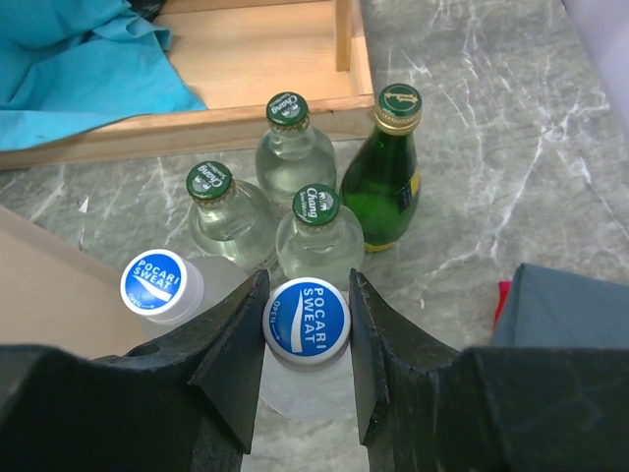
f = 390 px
- Give me the direct distance from the point at (280, 130) to the point at (239, 193). Use inches. No need to be exact.
- 2 inches.
- Quick one: depth of the point at (239, 193), in inches? No need to be exact.
- 10 inches.
- Range to the point at (447, 143), in inches? No need to be exact.
- 17 inches.
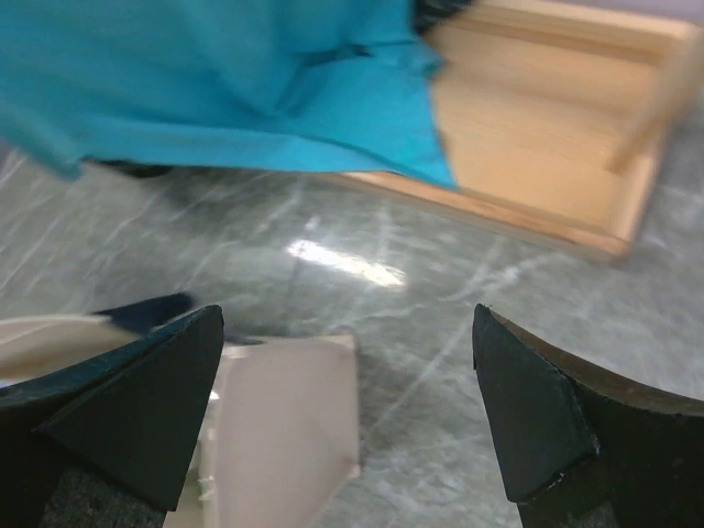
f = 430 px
- Give me the direct distance from the point at (78, 152) to the point at (677, 268). Use inches. No need to be exact.
- 22 inches.
- Quick one: depth of the point at (433, 246), in inches? No need to be exact.
- 19 inches.
- Range to the point at (351, 328), in inches? No need to be exact.
- 19 inches.
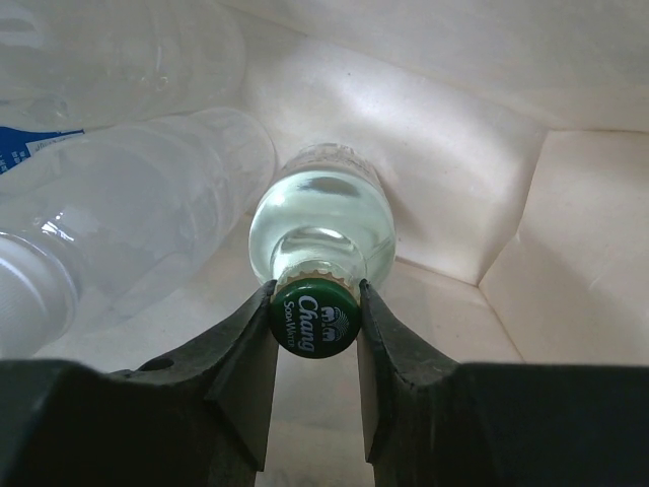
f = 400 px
- Give me the direct distance from the point at (241, 407) to the point at (467, 412). Use inches. No need to be exact.
- 2 inches.
- Quick one: depth of the point at (105, 72), in inches? No need to be exact.
- 5 inches.
- Range to the point at (580, 134), in inches? No need to be exact.
- 8 inches.
